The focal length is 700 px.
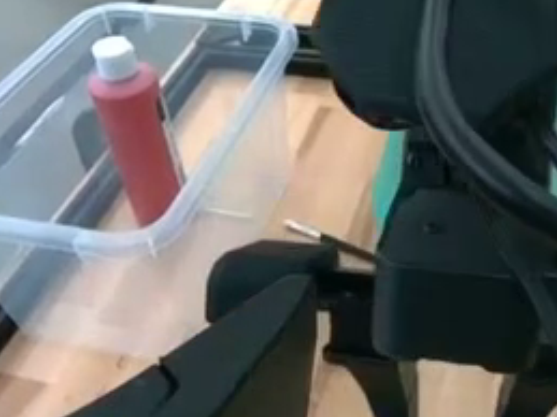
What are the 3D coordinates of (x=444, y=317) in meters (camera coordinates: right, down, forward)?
(0.044, 0.029, 0.182)

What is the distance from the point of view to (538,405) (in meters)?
0.235

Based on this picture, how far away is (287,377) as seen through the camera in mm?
89

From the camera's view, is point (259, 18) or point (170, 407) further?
point (259, 18)

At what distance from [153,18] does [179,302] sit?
252 millimetres

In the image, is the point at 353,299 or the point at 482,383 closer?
the point at 353,299

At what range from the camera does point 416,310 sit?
0.599 feet

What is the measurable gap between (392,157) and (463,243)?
0.376 metres

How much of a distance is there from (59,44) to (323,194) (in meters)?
0.242

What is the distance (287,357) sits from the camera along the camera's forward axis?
0.288ft

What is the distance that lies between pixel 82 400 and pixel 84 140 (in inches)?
8.53

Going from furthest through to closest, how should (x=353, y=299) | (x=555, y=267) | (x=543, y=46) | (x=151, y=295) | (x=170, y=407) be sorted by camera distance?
(x=151, y=295) → (x=353, y=299) → (x=555, y=267) → (x=543, y=46) → (x=170, y=407)

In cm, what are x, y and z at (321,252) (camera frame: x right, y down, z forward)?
(1.8, 1.7, 27.5)

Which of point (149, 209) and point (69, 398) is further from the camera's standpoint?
point (149, 209)

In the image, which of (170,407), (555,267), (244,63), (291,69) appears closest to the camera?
(170,407)

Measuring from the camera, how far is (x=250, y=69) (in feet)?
1.998

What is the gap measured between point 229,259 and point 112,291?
20.7 cm

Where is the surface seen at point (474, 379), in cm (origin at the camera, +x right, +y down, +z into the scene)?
(13.3, 11.6, 46.2)

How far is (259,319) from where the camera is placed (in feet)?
0.291

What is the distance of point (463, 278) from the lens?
0.582 ft

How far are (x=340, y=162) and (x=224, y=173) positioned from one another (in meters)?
0.191

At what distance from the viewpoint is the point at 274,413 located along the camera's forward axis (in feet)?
0.275

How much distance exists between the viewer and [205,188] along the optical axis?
1.397 ft
